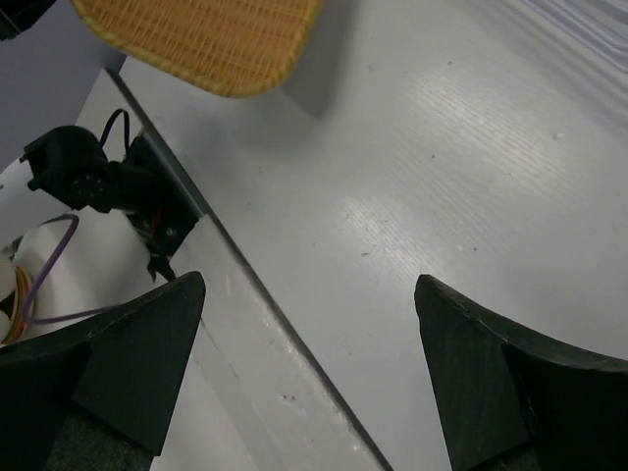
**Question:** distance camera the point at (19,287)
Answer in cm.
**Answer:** 72.8

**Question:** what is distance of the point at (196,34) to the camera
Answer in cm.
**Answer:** 35.6

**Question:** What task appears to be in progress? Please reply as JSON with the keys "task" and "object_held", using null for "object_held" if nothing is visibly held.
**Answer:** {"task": "unclear; an open gripper is positioned over a tabletop with a woven item nearby", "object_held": null}

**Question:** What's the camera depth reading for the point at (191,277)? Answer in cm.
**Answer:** 13.9

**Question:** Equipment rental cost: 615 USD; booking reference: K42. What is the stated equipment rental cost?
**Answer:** The stated equipment rental cost is 615 USD.

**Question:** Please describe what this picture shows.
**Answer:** The picture shows a pale tabletop seen between two dark gripper fingers, with a woven tan item at the top, part of a clear object in the upper right corner, and black and white equipment with cables at the left.

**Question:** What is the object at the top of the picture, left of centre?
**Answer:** It is a yellowish-tan woven item that resembles a wicker basket or tray.

